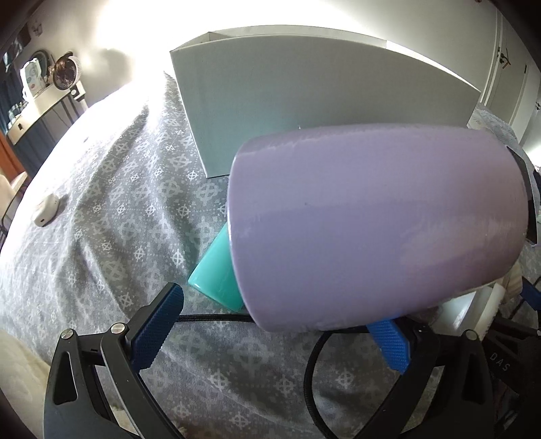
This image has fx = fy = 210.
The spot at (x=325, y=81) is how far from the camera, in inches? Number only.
4.0
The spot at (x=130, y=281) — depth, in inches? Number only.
5.0
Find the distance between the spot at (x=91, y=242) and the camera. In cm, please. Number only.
13.6
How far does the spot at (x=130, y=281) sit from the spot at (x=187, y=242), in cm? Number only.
5.6
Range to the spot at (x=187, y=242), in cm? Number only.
14.4
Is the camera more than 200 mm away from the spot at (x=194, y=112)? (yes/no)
no
